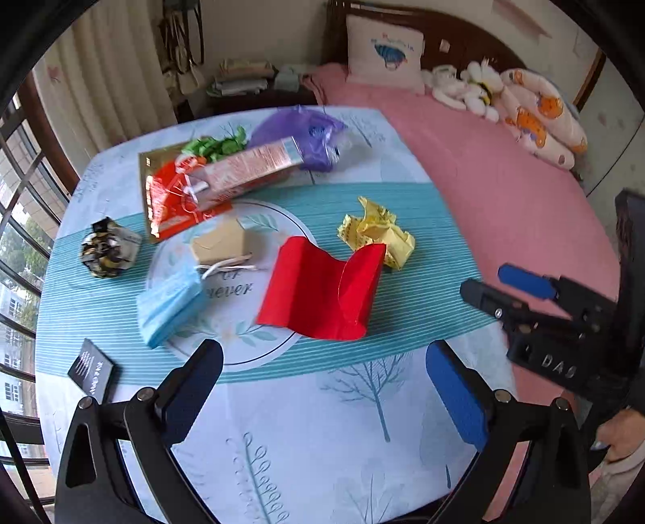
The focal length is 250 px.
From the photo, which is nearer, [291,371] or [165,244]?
[291,371]

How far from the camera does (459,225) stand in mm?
502

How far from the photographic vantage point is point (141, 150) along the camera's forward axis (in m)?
0.339

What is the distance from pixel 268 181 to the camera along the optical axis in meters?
0.289

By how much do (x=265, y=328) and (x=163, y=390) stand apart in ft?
0.530

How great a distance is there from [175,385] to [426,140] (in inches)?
32.55

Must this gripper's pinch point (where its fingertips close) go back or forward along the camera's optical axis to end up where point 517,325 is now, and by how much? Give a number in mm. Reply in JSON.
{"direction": "back", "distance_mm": 34}

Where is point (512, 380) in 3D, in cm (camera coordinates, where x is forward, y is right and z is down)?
(21.9, 23.8, 13.5)

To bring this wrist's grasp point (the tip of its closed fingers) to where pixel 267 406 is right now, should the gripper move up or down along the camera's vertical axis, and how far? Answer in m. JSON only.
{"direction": "down", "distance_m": 0.085}

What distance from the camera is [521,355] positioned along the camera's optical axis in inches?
3.51

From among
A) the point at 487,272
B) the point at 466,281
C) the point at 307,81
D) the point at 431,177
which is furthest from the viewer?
the point at 307,81

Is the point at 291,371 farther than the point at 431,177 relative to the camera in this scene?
No

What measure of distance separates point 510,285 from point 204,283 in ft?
0.984

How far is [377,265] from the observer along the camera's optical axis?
0.221 m

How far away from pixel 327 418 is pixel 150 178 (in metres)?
0.361

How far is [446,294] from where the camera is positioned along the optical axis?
10.38 inches

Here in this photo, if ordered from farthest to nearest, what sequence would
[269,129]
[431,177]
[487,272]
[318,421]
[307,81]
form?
[307,81], [431,177], [487,272], [269,129], [318,421]

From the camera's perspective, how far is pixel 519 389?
338 millimetres

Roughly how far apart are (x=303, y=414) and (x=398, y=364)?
0.103 metres

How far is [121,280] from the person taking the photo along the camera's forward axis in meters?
0.229

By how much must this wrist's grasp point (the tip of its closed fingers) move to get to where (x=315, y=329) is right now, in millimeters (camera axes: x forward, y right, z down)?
(98, -5, 19)

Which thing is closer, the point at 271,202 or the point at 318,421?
the point at 318,421

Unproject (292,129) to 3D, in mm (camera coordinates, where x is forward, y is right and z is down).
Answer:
(309, -41, -203)

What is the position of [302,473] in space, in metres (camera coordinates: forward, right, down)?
(0.169, -0.017, 0.182)

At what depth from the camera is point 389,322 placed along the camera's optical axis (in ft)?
0.797

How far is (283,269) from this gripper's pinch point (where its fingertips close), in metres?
0.111

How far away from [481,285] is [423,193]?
236 mm
